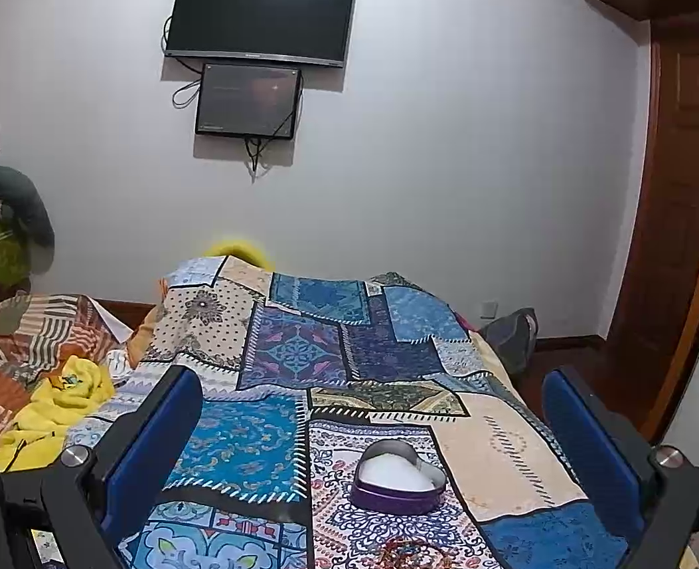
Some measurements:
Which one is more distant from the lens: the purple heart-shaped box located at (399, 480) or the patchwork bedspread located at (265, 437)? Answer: The more distant is the patchwork bedspread.
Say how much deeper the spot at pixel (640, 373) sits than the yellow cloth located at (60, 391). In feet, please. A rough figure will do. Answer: 4 ft farther.
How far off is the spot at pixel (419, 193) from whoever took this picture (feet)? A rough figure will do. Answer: The camera is 6 ft from the spot at pixel (419, 193).
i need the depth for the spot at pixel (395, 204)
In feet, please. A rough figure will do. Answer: It's 6 ft away.
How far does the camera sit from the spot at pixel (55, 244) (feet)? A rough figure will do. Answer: Its depth is about 5 ft.
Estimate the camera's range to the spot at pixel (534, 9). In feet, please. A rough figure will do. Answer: Roughly 5 ft.
